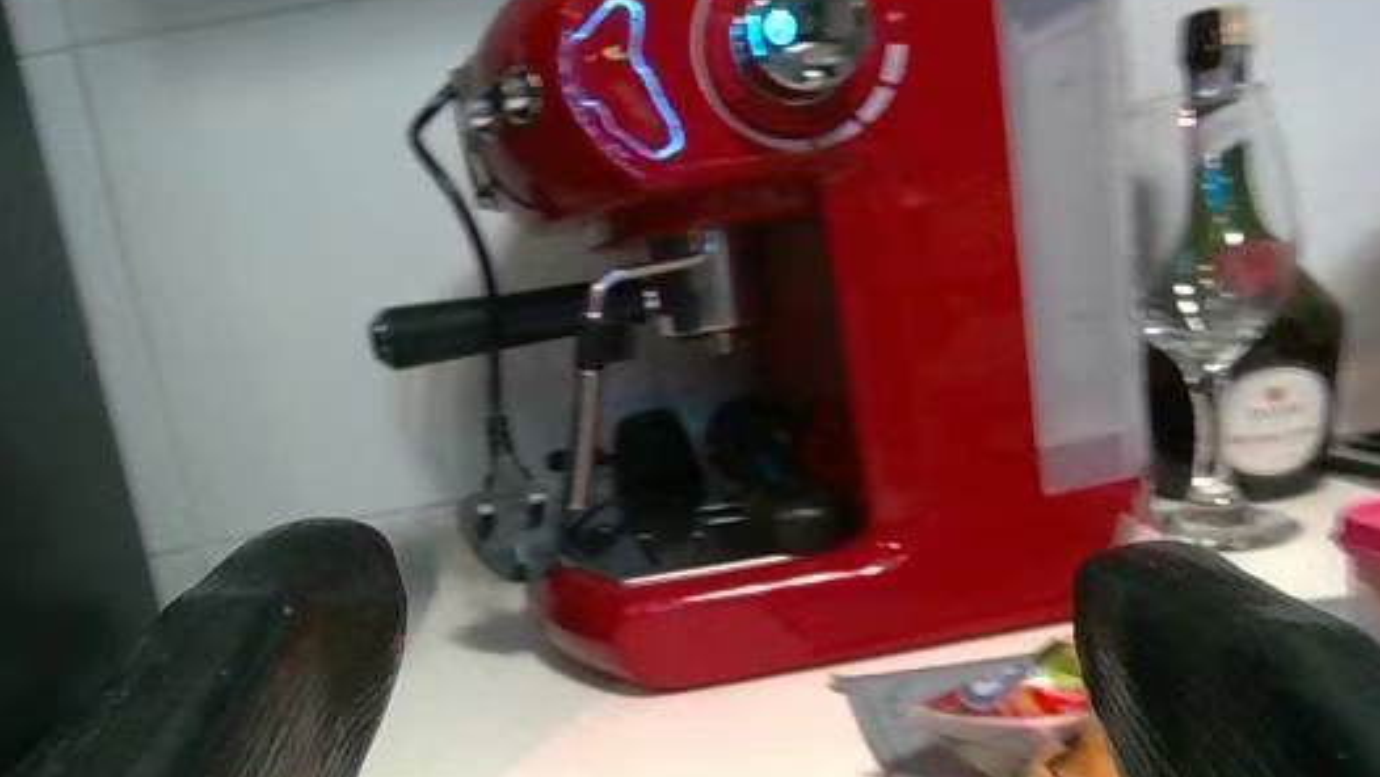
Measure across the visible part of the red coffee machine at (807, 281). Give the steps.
True span ≈ 31.0 cm
Endpoints: (376, 338), (1123, 240)
Span in the image = √((1123 − 376)² + (338 − 240)²) = 753 px
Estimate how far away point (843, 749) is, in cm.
34.2
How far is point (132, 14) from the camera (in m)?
0.58
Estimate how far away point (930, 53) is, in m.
0.38
